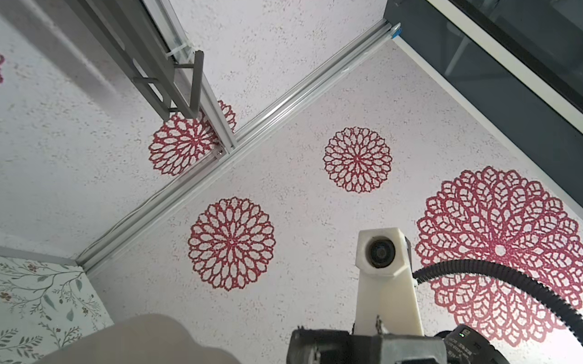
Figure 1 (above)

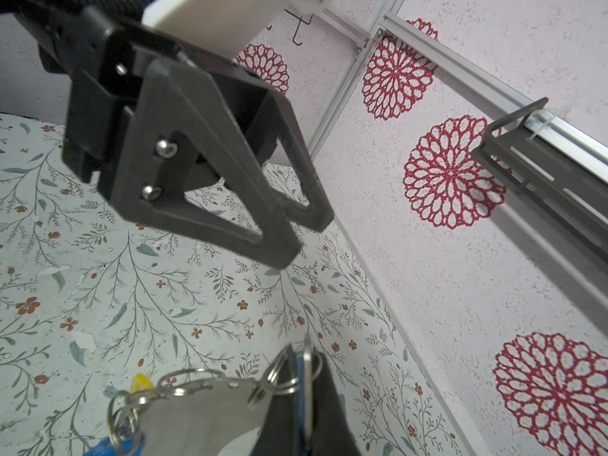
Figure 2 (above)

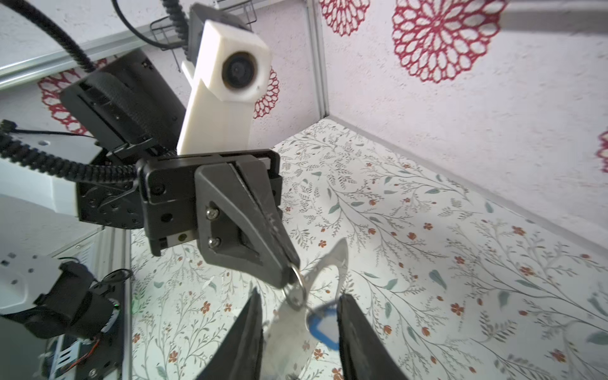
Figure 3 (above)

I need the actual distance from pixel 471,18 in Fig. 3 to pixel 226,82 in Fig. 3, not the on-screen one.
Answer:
Approx. 476 mm
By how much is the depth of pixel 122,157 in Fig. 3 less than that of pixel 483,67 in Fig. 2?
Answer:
291 mm
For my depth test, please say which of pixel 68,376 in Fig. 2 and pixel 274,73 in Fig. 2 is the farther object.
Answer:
Pixel 274,73 in Fig. 2
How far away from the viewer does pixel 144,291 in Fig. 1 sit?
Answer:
Approx. 707 mm
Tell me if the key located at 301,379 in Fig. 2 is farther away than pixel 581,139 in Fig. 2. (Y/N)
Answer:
N
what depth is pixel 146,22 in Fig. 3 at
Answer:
Approx. 473 mm
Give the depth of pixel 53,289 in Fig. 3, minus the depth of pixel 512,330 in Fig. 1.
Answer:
-283 mm
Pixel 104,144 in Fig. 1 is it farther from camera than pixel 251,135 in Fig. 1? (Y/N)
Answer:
N
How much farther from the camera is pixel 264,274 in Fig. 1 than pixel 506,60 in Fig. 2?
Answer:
256 mm
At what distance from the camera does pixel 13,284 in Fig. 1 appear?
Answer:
Approx. 483 mm
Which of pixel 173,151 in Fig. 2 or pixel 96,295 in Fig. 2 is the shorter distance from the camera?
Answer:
Pixel 173,151 in Fig. 2
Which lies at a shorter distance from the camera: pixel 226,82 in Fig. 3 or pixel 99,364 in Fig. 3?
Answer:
Pixel 226,82 in Fig. 3
